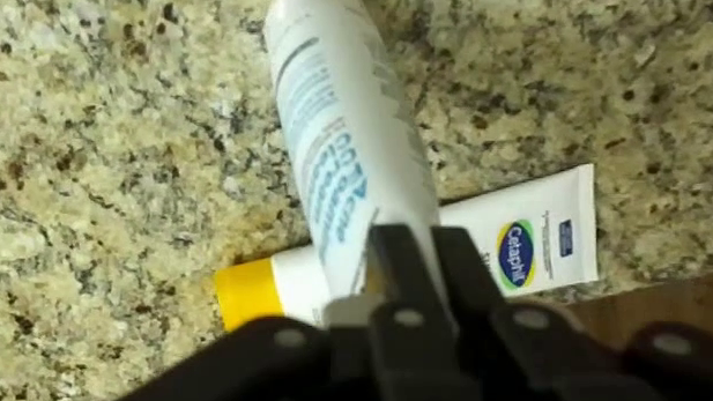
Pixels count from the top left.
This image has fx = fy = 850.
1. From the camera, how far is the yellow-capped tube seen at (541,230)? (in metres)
roughly 0.361 metres
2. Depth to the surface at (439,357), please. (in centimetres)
roughly 11.8 centimetres
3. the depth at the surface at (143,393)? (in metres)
roughly 0.106 metres
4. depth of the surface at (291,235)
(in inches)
roughly 14.2 inches
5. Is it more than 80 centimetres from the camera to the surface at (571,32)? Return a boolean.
false
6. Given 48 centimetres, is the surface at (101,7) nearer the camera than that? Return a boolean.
true
